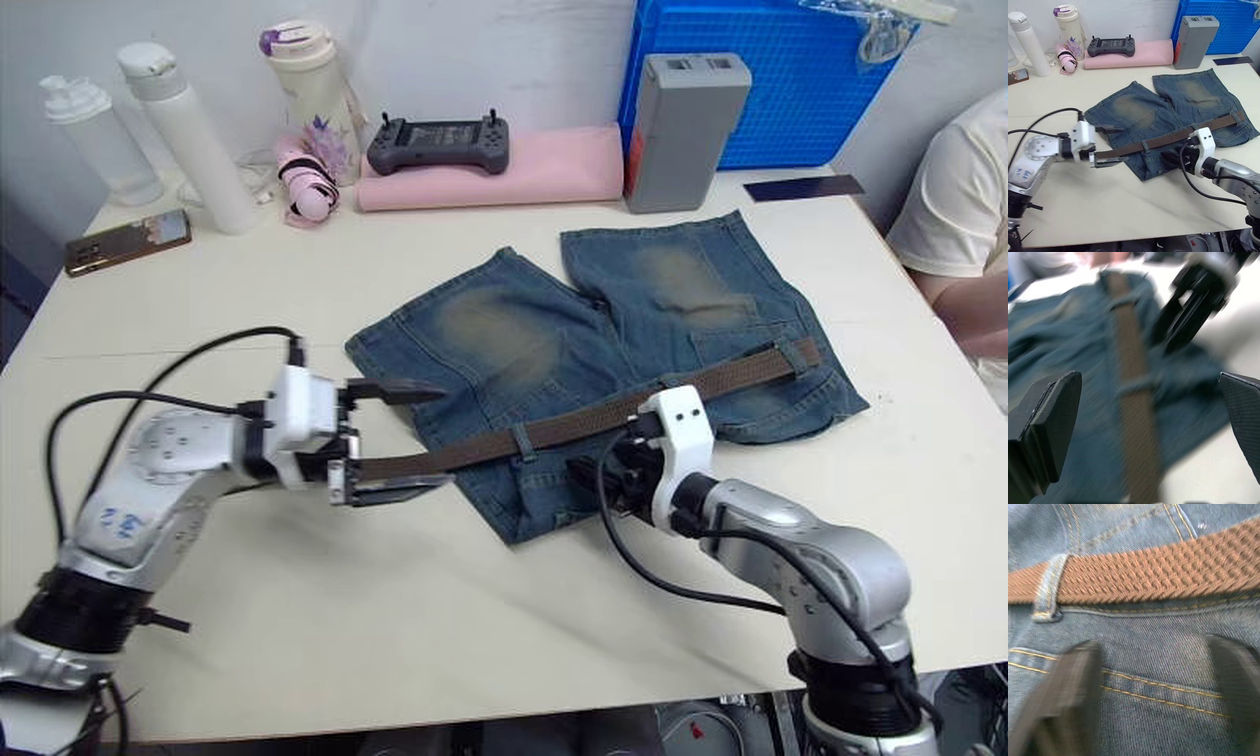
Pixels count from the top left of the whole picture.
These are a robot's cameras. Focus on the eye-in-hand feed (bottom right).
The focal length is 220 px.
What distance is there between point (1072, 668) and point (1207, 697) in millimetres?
55

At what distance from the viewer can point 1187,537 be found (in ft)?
0.411

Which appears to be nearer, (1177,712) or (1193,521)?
(1177,712)

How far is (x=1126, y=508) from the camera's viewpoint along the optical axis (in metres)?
0.151

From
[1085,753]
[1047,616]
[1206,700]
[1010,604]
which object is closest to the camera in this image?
[1085,753]

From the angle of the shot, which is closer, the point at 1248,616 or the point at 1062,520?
the point at 1248,616

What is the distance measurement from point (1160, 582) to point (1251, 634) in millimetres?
47

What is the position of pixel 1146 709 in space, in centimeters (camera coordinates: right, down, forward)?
(0.5, 3.5, 9.5)

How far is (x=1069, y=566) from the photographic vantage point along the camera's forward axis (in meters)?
0.136

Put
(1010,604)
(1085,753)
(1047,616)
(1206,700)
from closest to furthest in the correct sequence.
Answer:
(1085,753) < (1206,700) < (1047,616) < (1010,604)

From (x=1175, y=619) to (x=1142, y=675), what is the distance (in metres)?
0.031

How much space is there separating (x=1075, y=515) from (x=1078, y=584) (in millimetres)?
78

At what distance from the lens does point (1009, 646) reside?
0.150 m

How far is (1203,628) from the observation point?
0.101 m

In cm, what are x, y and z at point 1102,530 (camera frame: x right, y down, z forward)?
(-2.4, -7.4, 15.9)

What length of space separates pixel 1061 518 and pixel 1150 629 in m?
0.131

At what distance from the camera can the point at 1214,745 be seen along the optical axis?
0.083 metres

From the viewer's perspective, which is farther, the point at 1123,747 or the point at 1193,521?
the point at 1193,521

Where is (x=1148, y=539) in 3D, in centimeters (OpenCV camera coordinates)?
(1.0, -5.9, 13.8)

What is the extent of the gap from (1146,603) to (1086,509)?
0.358 ft

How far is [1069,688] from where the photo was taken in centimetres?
6.3

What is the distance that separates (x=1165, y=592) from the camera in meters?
0.101

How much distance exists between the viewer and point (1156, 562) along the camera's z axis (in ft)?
0.371
